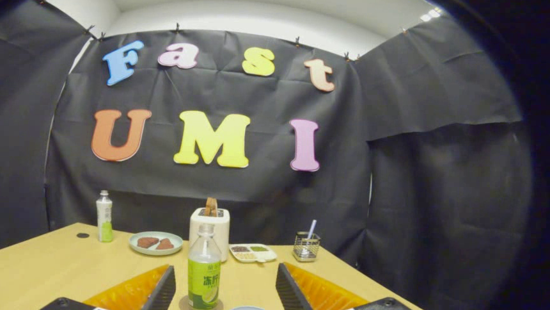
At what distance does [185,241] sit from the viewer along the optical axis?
71.3 centimetres

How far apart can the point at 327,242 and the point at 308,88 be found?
0.957 meters

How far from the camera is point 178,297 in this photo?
12.12 inches

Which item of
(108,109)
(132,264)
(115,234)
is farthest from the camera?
(108,109)

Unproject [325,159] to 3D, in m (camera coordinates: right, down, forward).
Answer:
(0.269, 0.018, 1.064)

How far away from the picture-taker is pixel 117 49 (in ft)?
2.690

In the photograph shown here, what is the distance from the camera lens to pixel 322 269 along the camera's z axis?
0.562 meters

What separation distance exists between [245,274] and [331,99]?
1.083 m

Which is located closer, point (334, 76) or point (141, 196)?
point (141, 196)

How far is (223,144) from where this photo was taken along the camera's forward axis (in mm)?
920

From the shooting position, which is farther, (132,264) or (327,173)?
(327,173)

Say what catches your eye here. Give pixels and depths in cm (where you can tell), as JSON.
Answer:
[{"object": "coaster", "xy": [184, 307], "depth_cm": 27.4}, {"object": "white wall", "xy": [262, 25]}, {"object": "pale wooden table", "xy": [32, 275]}, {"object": "bottle", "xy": [204, 271], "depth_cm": 28.5}]

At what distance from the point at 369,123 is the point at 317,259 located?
909mm

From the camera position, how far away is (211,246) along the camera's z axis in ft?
1.051

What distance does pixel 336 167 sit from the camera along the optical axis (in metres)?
1.073

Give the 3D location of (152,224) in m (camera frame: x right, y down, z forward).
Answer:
(-0.529, 0.340, 0.736)

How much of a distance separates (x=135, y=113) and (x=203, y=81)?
1.262 ft

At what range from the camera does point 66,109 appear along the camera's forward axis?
25.39 inches
